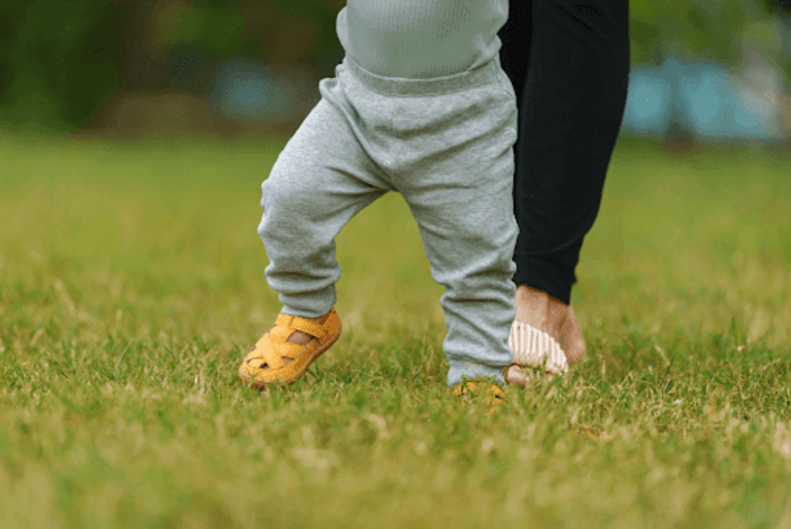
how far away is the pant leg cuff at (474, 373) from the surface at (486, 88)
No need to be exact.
0.3 meters
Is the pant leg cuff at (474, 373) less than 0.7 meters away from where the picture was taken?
No
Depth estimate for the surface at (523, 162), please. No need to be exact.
1.5 meters
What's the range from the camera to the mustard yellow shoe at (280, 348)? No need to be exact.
1.4 meters
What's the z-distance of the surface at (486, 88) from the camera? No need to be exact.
1.3 meters
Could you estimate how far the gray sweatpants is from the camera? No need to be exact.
1.3 meters
